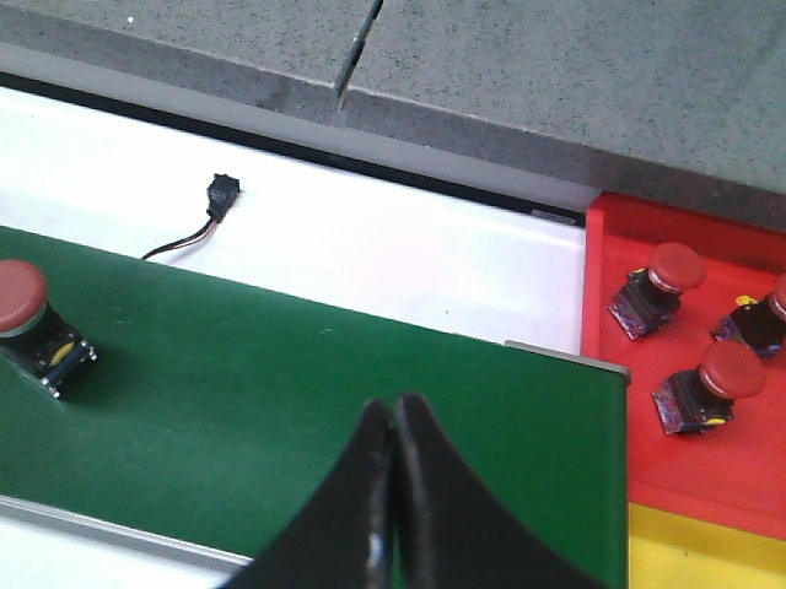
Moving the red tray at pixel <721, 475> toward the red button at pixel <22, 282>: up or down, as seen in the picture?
up
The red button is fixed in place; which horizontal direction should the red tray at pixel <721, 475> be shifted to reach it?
left
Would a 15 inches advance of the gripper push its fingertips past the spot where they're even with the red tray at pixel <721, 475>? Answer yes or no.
Yes
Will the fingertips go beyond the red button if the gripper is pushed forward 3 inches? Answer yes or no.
No
